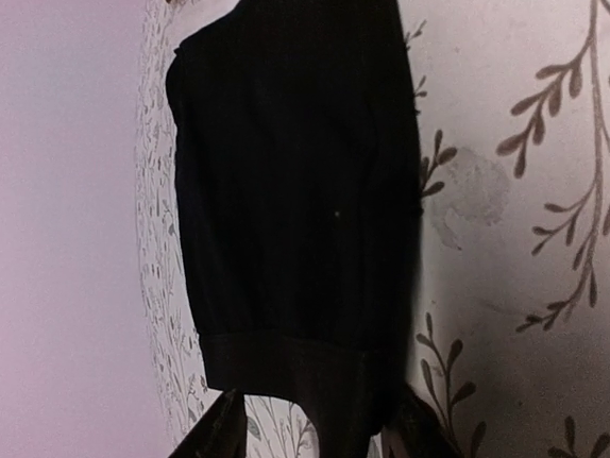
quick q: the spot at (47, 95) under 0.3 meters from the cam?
No.
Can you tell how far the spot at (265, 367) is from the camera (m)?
0.144 meters.
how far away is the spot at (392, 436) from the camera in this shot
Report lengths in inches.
3.3 inches.
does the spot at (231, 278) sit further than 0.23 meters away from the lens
No.
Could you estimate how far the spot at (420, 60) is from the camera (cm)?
8.3 centimeters.
